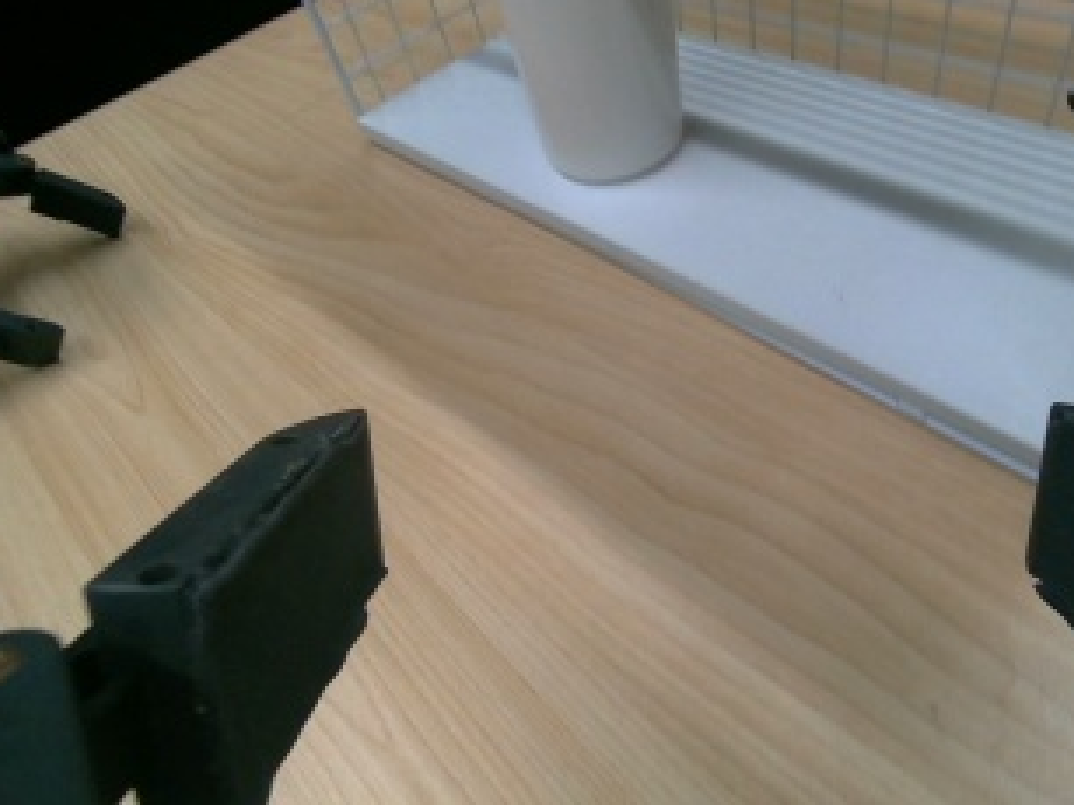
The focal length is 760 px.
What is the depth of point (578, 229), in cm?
32.3
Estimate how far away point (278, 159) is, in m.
0.430
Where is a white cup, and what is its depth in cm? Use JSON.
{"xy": [589, 12], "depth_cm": 27.4}
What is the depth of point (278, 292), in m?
0.350
